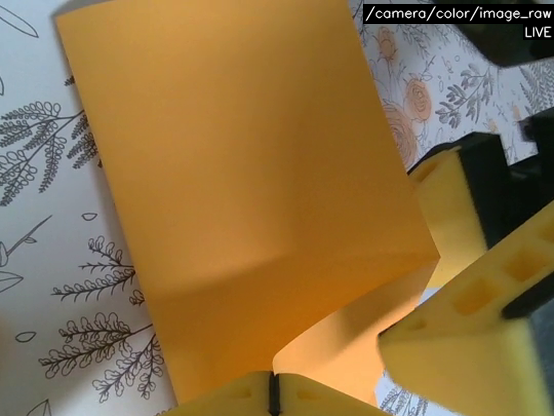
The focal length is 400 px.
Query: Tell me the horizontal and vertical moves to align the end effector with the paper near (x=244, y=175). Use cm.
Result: left by 0.9 and up by 3.7
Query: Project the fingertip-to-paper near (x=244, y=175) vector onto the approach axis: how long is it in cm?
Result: 5.5
